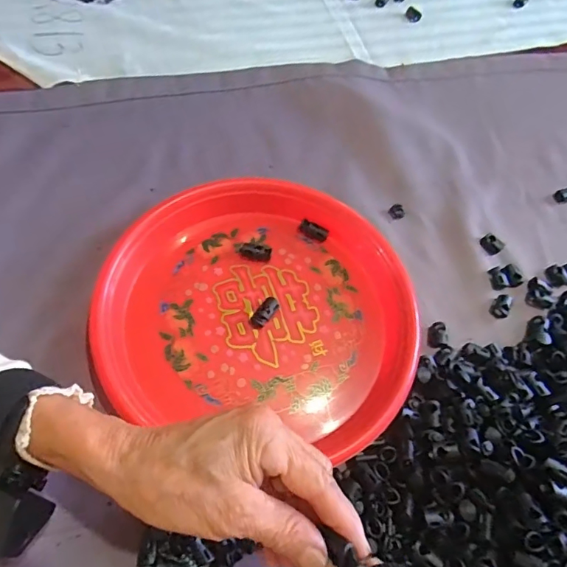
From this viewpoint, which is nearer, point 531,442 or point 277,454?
point 277,454

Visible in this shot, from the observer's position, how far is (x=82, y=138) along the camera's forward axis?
0.47m

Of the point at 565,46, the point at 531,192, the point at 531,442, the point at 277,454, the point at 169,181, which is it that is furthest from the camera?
the point at 565,46

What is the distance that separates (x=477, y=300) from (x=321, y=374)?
0.535 ft

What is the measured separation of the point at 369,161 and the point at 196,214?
0.19m

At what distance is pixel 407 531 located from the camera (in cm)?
31.6

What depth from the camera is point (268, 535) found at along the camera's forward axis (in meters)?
0.21

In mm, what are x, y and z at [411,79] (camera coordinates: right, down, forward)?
(151, -244, 560)

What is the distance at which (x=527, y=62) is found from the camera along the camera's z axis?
594 millimetres

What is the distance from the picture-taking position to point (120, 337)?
0.35 metres

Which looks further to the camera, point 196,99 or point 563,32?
point 563,32

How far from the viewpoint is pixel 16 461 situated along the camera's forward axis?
0.23 metres

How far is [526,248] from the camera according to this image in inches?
18.13

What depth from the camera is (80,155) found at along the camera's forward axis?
0.46 meters

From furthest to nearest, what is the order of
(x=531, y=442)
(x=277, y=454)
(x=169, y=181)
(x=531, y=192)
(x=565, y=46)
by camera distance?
(x=565, y=46)
(x=531, y=192)
(x=169, y=181)
(x=531, y=442)
(x=277, y=454)

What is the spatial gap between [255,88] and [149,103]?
12.1 centimetres

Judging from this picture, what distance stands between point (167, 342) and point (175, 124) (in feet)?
0.81

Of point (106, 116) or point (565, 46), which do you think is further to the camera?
point (565, 46)

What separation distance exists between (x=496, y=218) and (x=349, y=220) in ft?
0.52

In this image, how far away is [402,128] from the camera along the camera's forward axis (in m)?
0.51

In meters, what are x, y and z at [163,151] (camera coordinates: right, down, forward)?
(-0.125, -0.137, 0.469)

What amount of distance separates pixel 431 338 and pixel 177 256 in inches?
9.18

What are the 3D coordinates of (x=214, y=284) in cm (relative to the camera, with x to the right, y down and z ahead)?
(-6.1, 0.1, 40.0)
